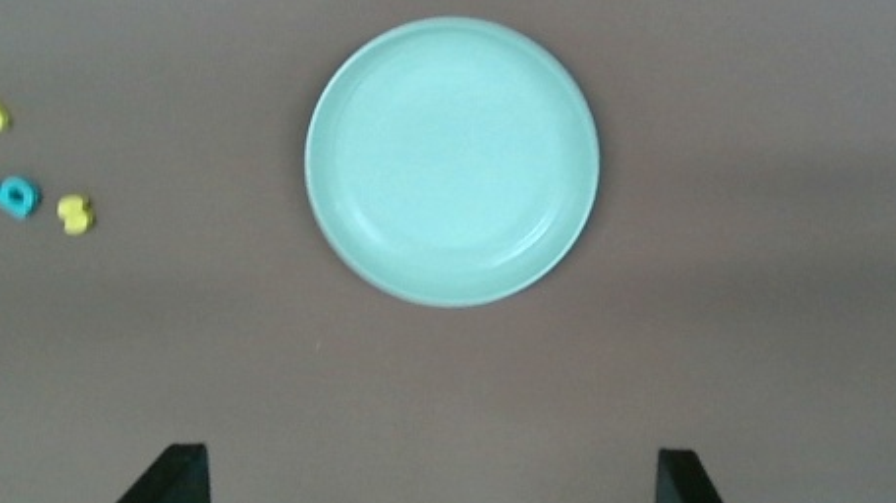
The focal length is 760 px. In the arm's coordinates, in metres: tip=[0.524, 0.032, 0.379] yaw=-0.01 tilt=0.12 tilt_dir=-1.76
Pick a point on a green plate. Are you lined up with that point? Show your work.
Green plate: pixel (450, 164)
Where the gripper would land: (481, 148)
Offset right in the image: about -0.021 m
Offset up in the image: about -0.011 m
Image right, in the arm's axes = (cos(yaw), sin(yaw)) = (cos(-0.01), sin(-0.01)) = (1.000, -0.010)
Image up, in the arm's axes = (-sin(yaw), cos(yaw)) = (0.010, 1.000)
Move = offset right * image right + offset up * image up = -0.021 * (1.000, -0.010) + (-0.011) * (0.010, 1.000) = (-0.021, -0.011) m
New position = tip + move = (0.524, 0.032) + (-0.021, -0.011) = (0.503, 0.021) m
Distance to move = sqrt((-0.021)^2 + (-0.011)^2) = 0.024 m
Lined up (within 0.02 m)? 0.024 >= 0.02, so no
